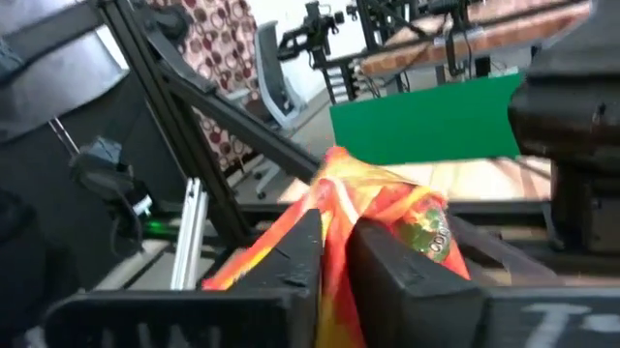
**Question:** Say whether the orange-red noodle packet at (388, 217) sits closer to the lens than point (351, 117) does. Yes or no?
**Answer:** Yes.

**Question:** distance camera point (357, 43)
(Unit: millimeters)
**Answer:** 1626 millimeters.

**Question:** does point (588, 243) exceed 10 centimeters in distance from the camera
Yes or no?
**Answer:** Yes.

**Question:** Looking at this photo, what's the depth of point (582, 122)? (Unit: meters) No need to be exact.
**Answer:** 0.18 meters.

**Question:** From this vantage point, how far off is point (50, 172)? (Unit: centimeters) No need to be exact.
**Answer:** 162 centimeters.

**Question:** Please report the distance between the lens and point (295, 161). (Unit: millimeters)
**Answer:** 292 millimeters.

